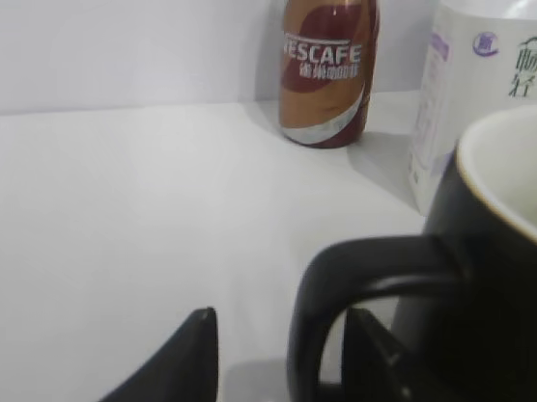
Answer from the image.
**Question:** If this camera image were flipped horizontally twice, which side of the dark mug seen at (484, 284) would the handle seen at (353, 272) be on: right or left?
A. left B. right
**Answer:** A

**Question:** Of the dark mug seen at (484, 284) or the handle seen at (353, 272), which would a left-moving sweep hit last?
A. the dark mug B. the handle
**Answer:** B

